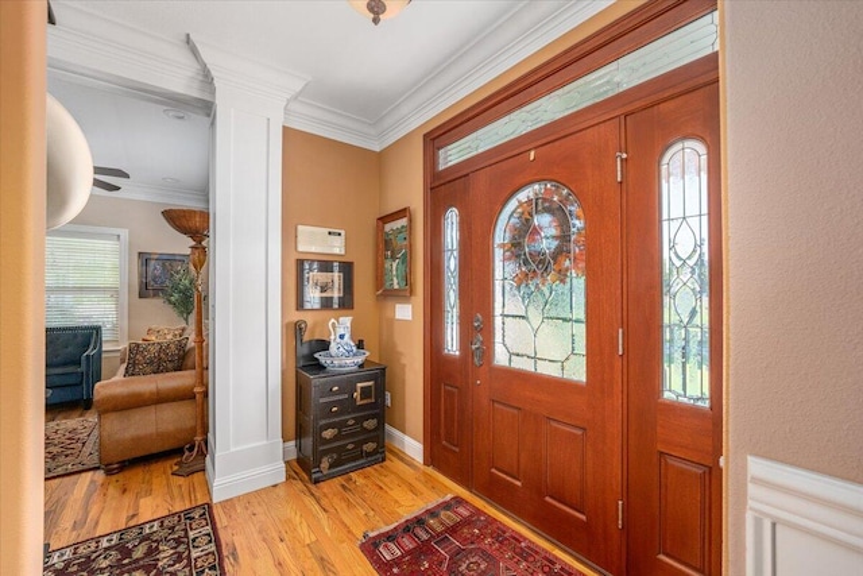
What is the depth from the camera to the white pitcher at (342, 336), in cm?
281.2
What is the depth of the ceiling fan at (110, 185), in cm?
324.0
